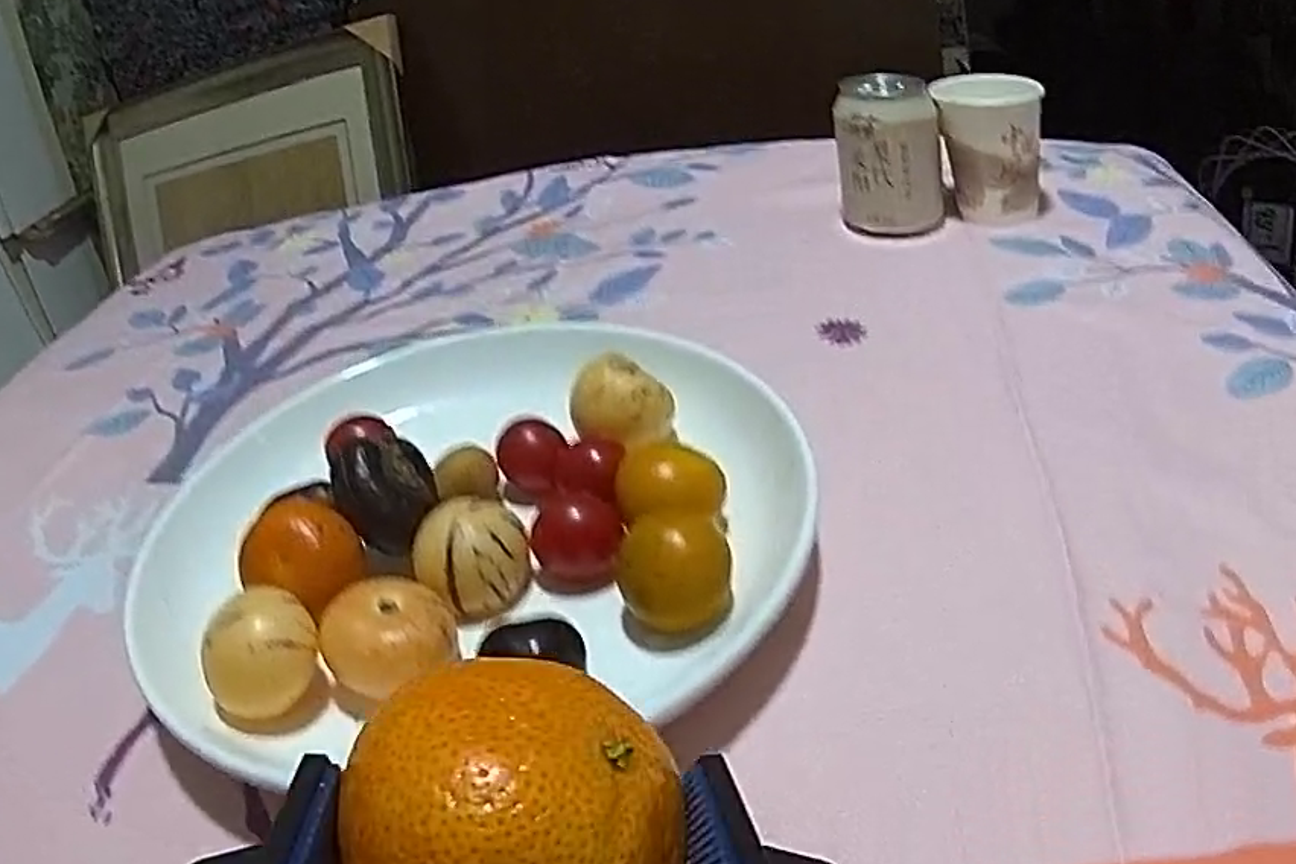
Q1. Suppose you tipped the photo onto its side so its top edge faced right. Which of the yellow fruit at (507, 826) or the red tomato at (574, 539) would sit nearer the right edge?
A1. the red tomato

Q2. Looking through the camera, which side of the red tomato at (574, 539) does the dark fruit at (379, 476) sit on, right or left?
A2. left

